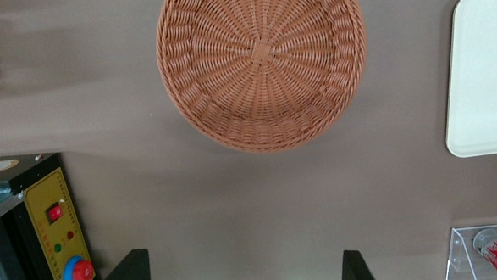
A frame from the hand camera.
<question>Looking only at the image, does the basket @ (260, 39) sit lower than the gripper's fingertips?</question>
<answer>no</answer>
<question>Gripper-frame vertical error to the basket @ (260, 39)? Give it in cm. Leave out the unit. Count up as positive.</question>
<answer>16.0</answer>
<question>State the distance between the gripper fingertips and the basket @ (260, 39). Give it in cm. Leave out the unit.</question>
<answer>39.6</answer>
